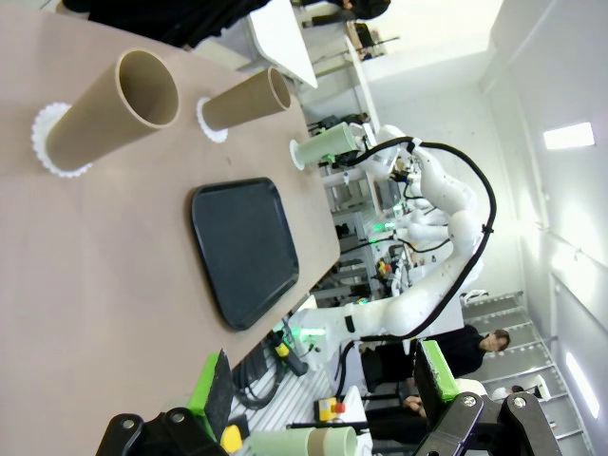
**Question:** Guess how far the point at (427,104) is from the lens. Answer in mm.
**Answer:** 4846 mm

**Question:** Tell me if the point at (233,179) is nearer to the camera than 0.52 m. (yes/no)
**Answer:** no

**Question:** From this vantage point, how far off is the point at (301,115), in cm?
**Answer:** 116.9 cm

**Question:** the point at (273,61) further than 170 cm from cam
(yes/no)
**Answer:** no

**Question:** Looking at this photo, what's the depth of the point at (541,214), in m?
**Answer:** 3.442 m

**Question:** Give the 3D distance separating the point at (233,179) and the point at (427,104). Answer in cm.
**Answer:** 499.9 cm

